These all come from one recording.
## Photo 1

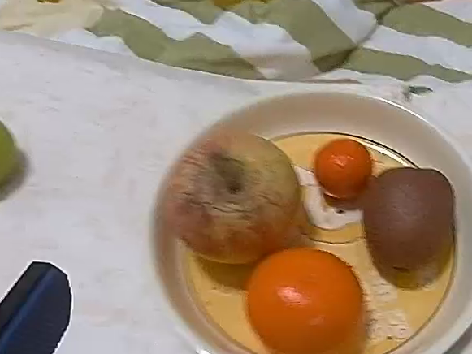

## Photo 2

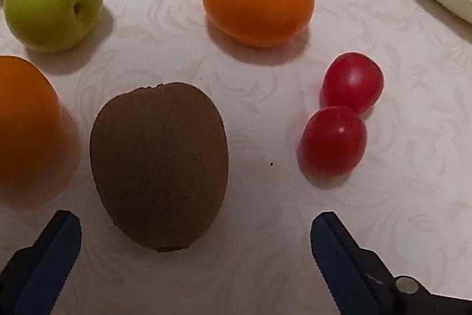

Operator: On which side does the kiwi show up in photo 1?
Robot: Right.
